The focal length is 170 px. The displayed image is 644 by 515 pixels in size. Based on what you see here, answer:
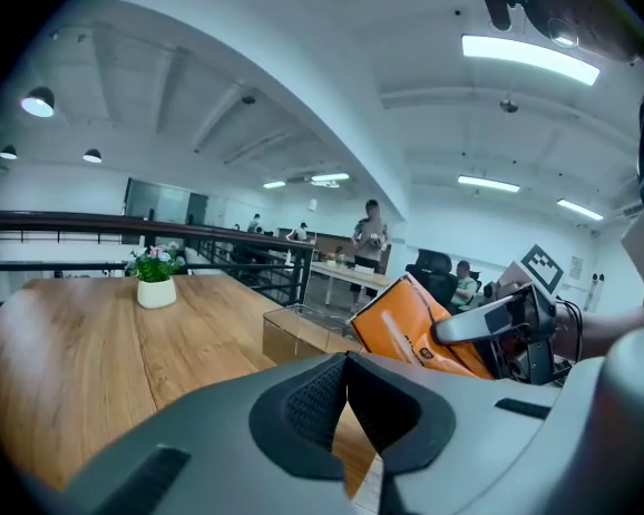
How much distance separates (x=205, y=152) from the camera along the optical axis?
194.61 inches

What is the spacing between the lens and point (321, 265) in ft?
7.048

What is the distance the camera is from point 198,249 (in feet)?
14.278

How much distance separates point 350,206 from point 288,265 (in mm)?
4277

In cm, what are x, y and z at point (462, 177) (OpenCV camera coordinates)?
(259.4, -156.7, 242.1)

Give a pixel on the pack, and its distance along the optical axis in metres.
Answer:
(425, 328), 0.133 metres

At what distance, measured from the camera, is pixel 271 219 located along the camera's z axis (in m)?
6.560

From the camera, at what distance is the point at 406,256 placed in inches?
168.63

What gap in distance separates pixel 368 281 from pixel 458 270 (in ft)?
5.106

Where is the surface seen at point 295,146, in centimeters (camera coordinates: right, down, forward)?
(-72.3, -287.8, 402.5)

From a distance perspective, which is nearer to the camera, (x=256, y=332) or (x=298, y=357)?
(x=298, y=357)

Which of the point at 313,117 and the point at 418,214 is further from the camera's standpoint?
the point at 418,214

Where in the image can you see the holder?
(300, 332)

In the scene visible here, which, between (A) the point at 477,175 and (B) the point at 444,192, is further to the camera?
(B) the point at 444,192

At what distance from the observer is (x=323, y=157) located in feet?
14.047

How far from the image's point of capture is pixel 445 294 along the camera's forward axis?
1.117 metres

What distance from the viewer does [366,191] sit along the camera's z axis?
195.50 inches

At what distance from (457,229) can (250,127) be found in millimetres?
5793

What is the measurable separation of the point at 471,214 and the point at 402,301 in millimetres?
4981
